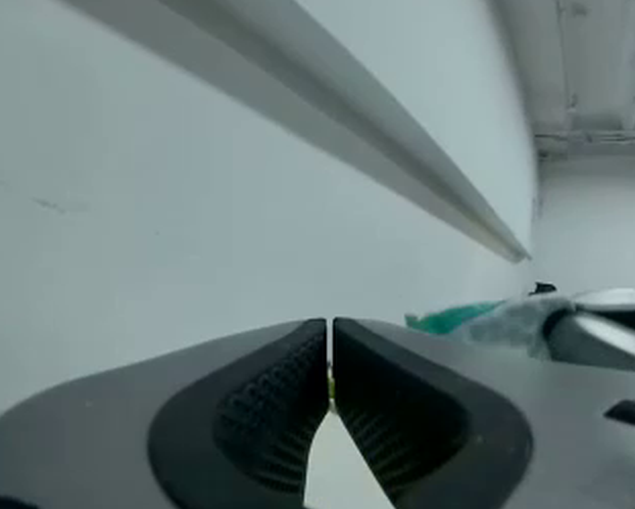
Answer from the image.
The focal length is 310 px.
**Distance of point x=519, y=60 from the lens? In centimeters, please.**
216.6 cm from the camera.

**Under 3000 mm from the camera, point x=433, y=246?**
Yes.

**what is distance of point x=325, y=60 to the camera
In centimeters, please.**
About 58.6 cm.

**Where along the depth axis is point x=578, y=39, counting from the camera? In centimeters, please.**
I'd say 171.6 cm.

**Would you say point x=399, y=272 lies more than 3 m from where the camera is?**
No.

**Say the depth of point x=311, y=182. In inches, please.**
29.4 in.

